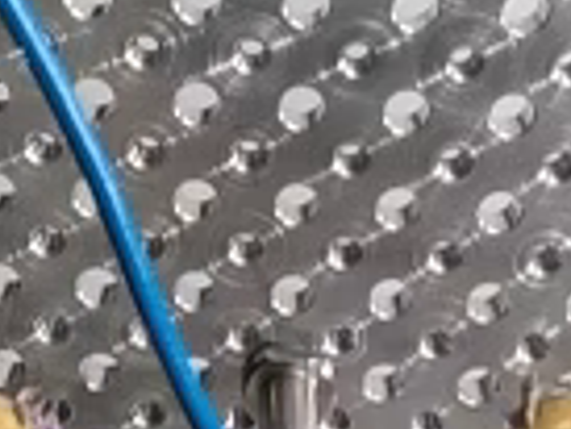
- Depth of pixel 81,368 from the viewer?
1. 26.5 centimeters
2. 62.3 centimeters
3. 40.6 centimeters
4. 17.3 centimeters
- 1.
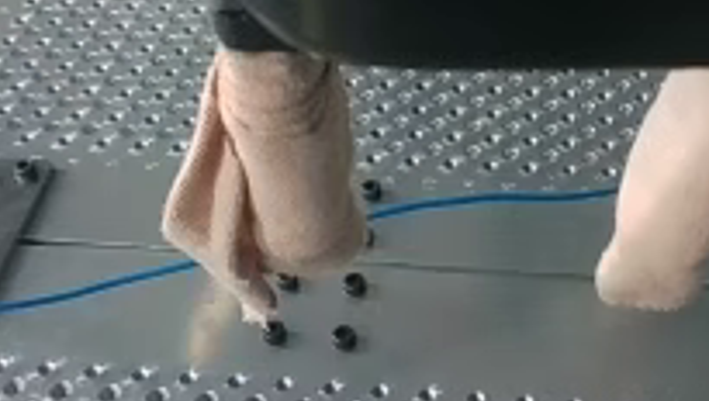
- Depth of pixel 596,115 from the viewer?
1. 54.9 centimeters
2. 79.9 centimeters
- 1.
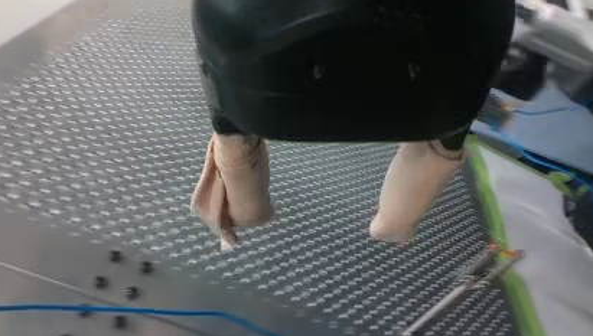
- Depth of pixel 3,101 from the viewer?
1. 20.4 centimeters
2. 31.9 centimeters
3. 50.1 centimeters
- 3.
